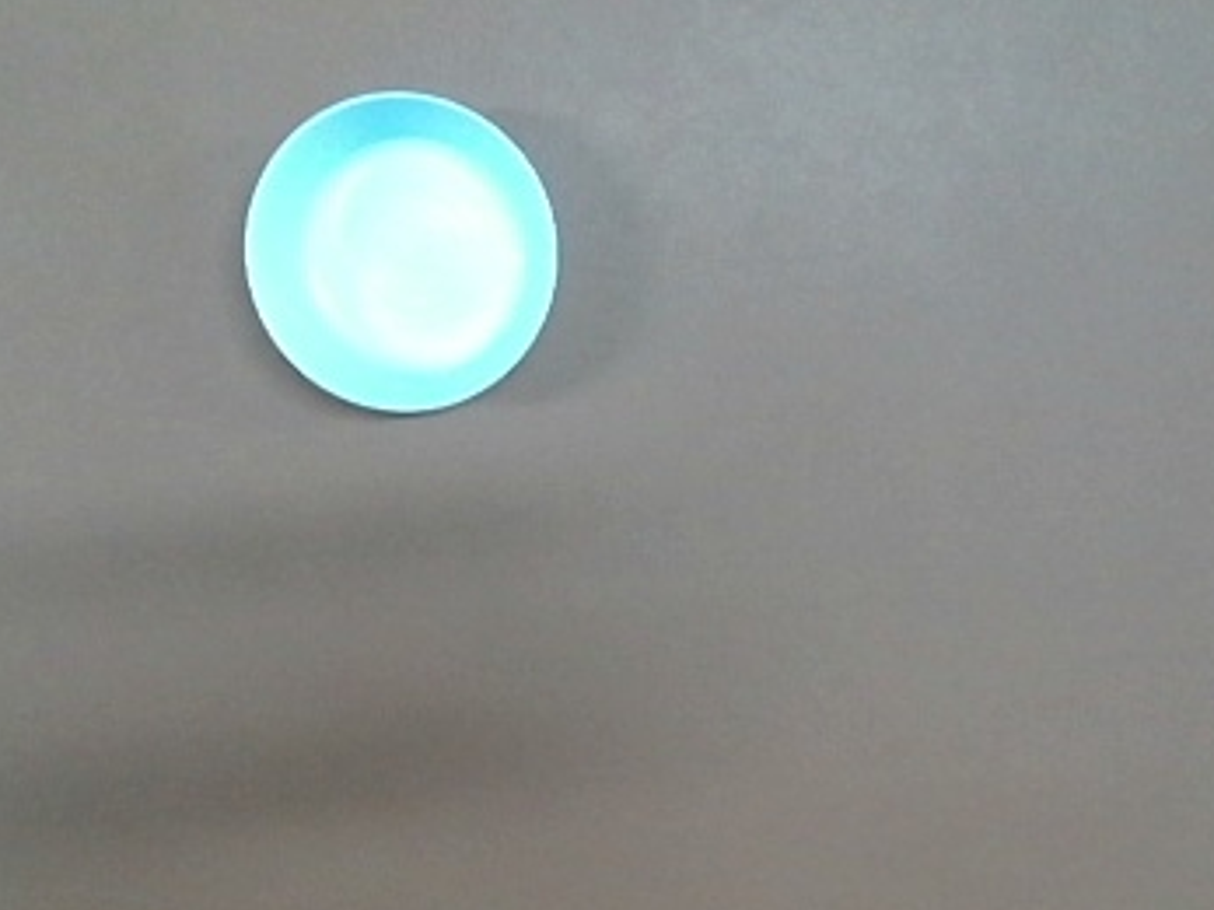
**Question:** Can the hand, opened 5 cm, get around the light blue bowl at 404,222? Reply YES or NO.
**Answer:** NO.

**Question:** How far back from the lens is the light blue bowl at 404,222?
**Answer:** 54.6 cm.

